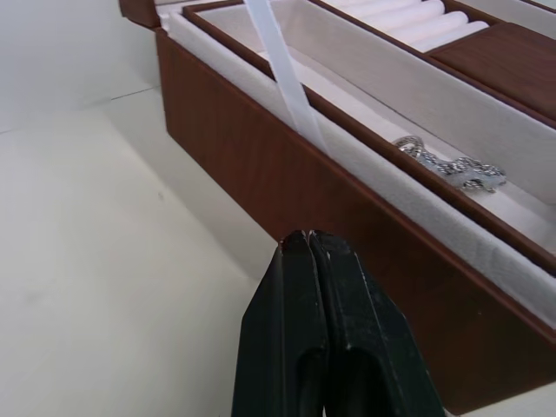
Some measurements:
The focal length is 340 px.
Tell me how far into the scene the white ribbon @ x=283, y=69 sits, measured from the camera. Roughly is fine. 4 inches.
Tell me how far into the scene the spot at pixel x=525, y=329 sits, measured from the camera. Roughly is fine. 3 inches.
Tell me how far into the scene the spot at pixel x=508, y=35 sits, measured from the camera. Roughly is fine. 7 inches.
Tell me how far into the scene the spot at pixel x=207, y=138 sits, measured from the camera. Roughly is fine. 6 inches.
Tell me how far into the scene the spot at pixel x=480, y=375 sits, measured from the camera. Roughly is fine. 3 inches.
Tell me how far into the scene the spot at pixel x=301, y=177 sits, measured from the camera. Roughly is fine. 4 inches.
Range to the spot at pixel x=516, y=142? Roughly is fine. 5 inches.
